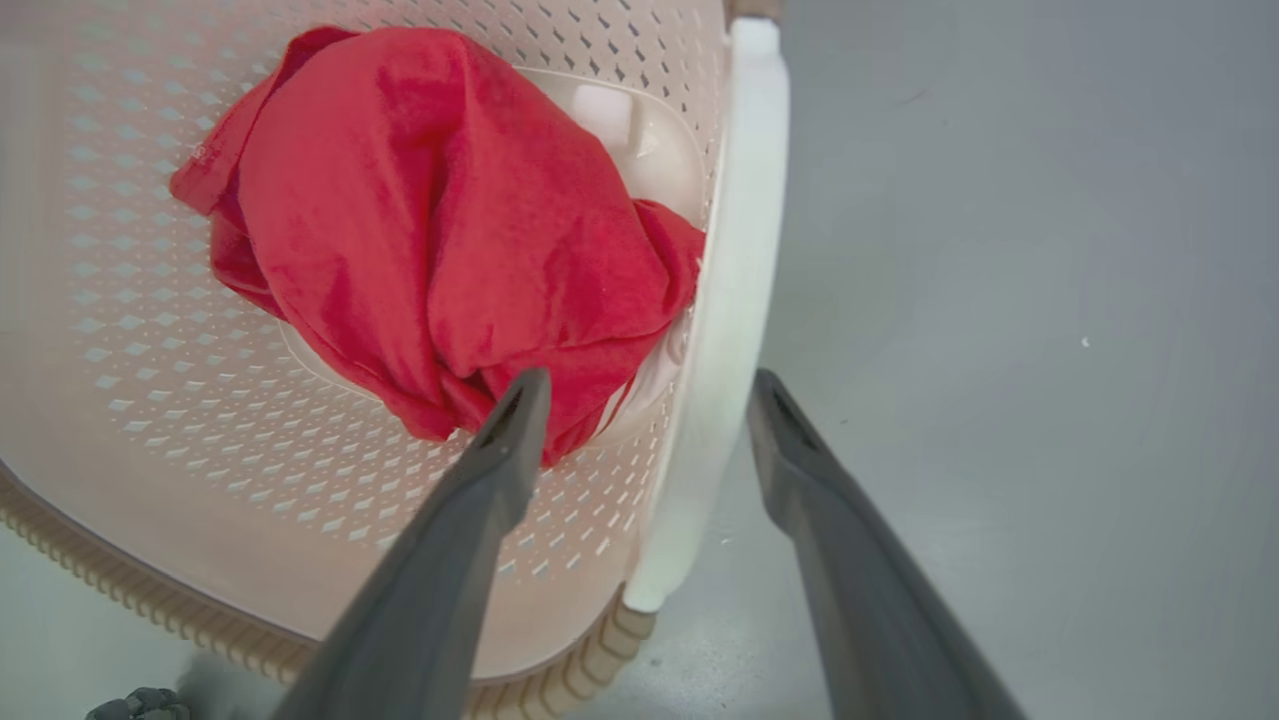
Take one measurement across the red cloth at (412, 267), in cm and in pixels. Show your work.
Actual span ≈ 14.5 cm
Opposite edges: (333, 367), (547, 98)
Span in pixels = √((547 − 333)² + (367 − 98)²) = 344 px
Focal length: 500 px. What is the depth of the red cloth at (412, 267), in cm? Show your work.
Depth = focal length × actual span / span in pixels = 500 × 14.5 / 344 = 21.1 cm
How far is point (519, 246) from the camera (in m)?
0.20
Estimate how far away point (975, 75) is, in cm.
21.7
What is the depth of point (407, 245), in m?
0.20
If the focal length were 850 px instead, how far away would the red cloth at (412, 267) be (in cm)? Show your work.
Depth = focal length × actual span / span in pixels = 850 × 14.5 / 344 = 35.8 cm
